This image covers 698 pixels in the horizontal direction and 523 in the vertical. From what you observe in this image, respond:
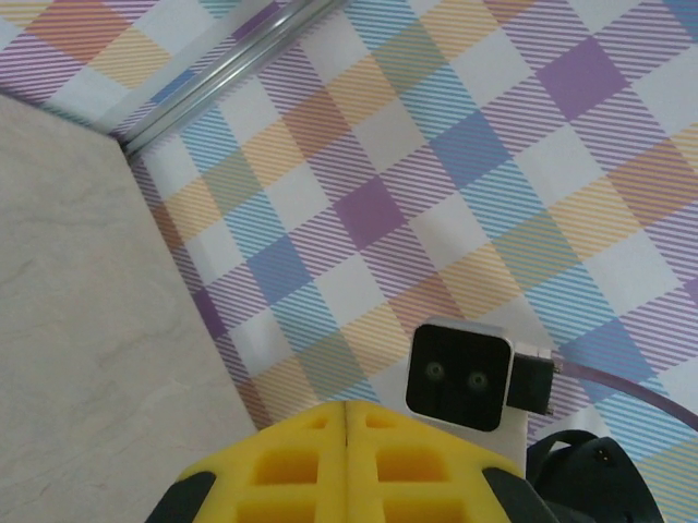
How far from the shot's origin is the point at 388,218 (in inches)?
26.04

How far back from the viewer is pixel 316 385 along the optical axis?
0.68 metres

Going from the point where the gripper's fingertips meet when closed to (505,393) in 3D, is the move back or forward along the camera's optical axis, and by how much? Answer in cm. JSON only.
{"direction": "forward", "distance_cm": 8.2}

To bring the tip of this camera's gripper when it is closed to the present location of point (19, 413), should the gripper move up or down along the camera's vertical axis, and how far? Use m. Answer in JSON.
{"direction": "down", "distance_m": 0.089}

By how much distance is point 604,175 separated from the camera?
58.1cm

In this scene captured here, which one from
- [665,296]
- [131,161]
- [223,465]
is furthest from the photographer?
[131,161]

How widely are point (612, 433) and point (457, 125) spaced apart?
0.48 m

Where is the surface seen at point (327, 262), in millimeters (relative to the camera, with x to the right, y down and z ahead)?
(-24, -2, 685)

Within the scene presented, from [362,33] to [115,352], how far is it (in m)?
0.59

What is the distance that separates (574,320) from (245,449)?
0.62 meters

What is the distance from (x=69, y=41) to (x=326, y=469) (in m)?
0.67

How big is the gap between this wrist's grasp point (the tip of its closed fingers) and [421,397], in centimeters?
10.1

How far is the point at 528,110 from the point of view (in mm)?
611

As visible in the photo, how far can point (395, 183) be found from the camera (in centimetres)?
66.0

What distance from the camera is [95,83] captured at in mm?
625

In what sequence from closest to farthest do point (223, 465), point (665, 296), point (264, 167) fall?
point (223, 465) → point (665, 296) → point (264, 167)

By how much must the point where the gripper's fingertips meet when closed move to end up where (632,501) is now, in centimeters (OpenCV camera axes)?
(14.2, 8.3, 11.7)

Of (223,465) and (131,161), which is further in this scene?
(131,161)

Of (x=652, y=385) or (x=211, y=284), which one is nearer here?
(x=652, y=385)

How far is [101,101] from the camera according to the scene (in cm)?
66.1

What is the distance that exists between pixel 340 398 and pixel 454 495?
0.64 meters

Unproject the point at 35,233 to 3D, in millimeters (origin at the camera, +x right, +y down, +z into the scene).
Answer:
(-334, -32, 461)

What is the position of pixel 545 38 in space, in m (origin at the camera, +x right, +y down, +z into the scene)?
(0.291, -0.321, 0.607)

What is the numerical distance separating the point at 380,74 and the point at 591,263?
1.377ft

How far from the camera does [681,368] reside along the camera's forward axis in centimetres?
55.3

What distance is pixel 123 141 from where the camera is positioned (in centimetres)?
75.5
